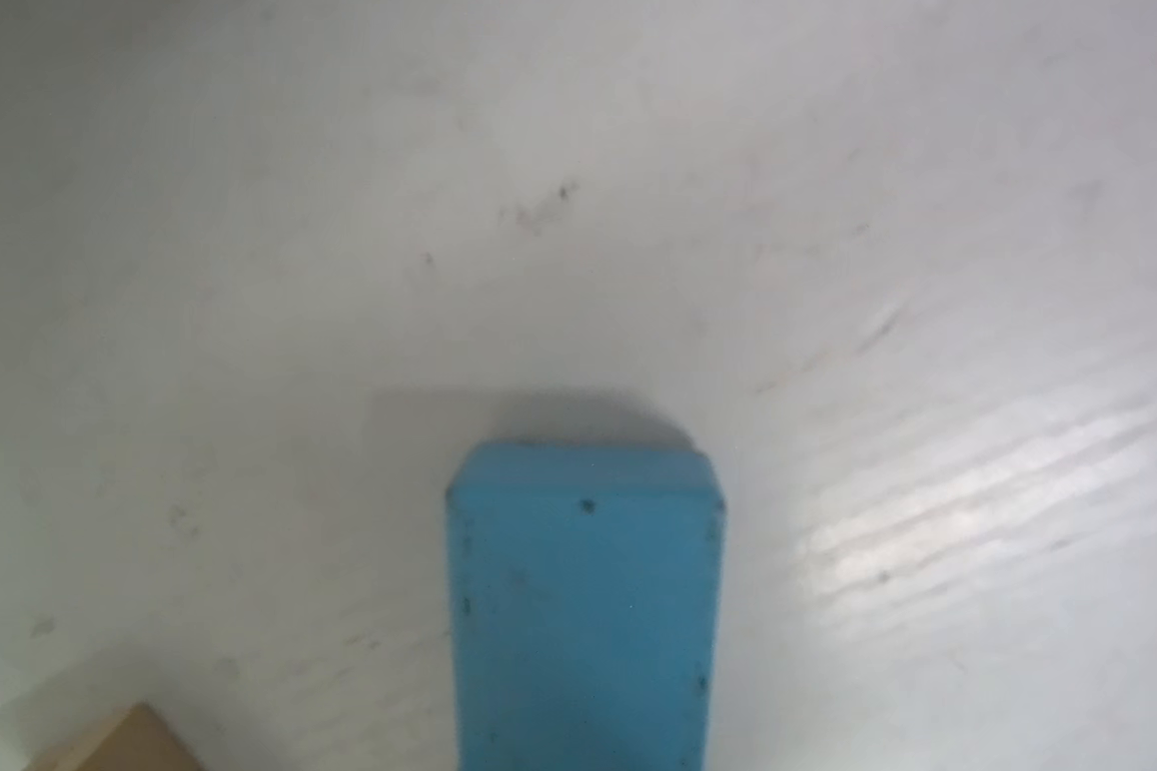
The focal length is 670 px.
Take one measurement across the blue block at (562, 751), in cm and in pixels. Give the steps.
Real span ≈ 2.7 cm
Endpoints: (460, 751), (703, 751)
Span in the image = 703 − 460 = 243 px
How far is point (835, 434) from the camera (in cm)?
7.8
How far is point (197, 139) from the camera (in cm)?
7.3
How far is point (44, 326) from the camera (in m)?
0.082
